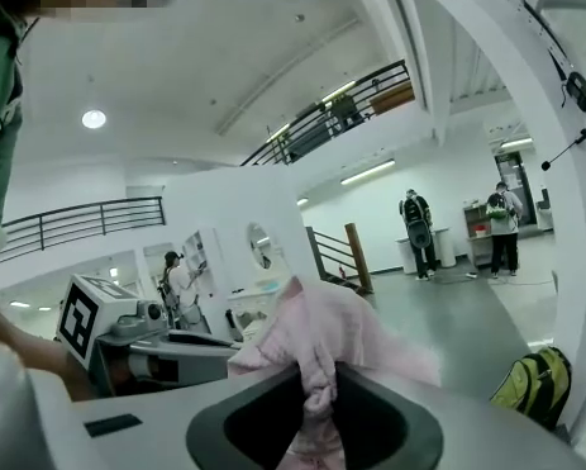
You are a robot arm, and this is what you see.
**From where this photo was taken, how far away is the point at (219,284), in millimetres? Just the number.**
2861

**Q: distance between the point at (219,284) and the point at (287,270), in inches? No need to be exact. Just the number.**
53

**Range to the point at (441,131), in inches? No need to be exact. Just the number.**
101

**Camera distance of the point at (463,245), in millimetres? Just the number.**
2924

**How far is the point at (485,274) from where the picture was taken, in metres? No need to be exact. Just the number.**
2.01

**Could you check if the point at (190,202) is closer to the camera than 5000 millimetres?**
Yes

